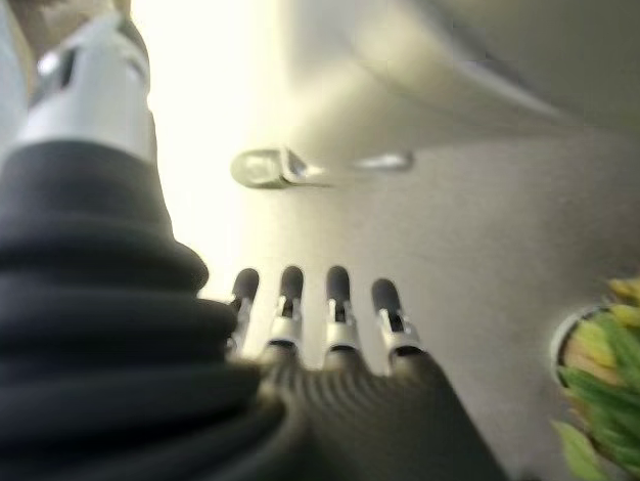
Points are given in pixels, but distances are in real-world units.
Prompt: What is the Euclidean distance between pixel [170, 76] and pixel [198, 69]? Round it.
Response: 5 cm

Prompt: Can you estimate how far pixel [203, 78] is from pixel [534, 404]?
(A) 194 cm
(B) 41 cm
(C) 90 cm
(D) 421 cm
Response: (C) 90 cm

Prompt: which of pixel [389, 272] and pixel [198, 69] does the camera see from farther away
(A) pixel [198, 69]
(B) pixel [389, 272]
Response: (B) pixel [389, 272]

Prompt: farther from camera: pixel [203, 78] or pixel [545, 430]?
(A) pixel [545, 430]
(B) pixel [203, 78]
Response: (A) pixel [545, 430]

Prompt: camera to pixel [623, 145] distance pls
(A) 282 cm
(B) 129 cm
(C) 59 cm
Response: (C) 59 cm

